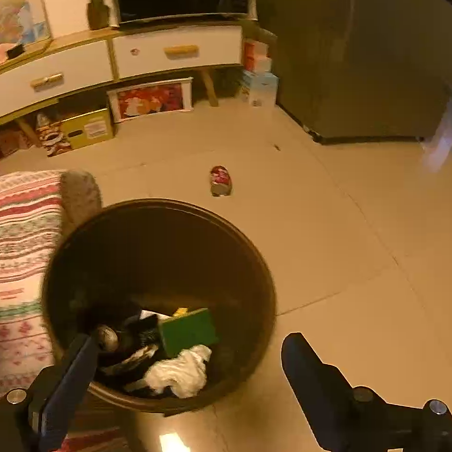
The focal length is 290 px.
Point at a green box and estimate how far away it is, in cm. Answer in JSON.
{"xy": [191, 331], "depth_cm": 45.7}
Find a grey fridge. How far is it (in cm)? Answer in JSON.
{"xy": [365, 51], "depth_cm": 59.4}
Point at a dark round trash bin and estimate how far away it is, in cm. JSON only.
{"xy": [249, 270], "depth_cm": 34.6}
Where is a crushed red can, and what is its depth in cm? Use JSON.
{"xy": [221, 180], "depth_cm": 75.4}
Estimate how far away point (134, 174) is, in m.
0.843
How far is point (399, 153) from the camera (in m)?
0.931
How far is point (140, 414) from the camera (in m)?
0.471
